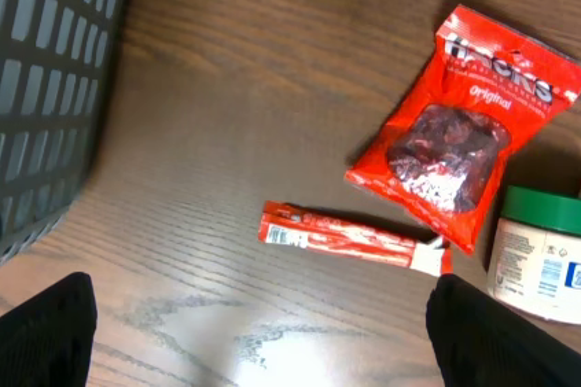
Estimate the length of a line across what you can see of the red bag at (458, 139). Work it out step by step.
Real span ≈ 15.3 cm
Edge pixels: (412, 212), (525, 36)
Span in the image = √((525 - 412)² + (212 - 36)²) = 209 px
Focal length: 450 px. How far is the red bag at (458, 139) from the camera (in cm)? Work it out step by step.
Depth = focal length · real span / span in the image = 450 · 15.3 / 209 = 32.9 cm
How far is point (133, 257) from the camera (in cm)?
37.8
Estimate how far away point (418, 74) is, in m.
0.36
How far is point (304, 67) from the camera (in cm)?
36.4
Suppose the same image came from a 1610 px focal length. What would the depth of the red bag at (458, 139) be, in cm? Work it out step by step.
Depth = focal length · real span / span in the image = 1610 · 15.3 / 209 = 117.9 cm
